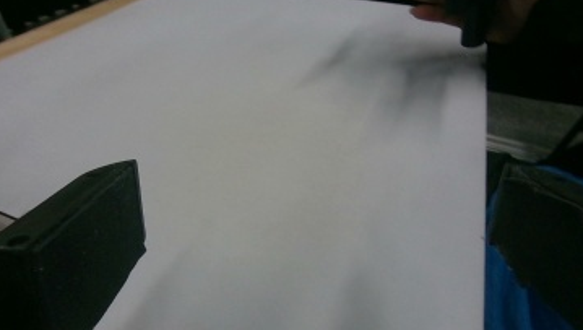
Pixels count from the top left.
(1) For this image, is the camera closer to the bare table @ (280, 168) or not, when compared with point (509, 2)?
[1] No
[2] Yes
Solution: 2
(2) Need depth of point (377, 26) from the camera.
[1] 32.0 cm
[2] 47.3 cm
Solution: 2
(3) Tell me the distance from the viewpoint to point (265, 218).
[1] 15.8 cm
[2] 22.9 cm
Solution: 2
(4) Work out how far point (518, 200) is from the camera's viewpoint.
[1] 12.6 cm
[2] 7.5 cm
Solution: 2
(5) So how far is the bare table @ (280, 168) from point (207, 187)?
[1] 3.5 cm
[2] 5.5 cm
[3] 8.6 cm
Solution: 2
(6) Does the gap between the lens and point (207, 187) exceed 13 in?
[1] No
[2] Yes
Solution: 1
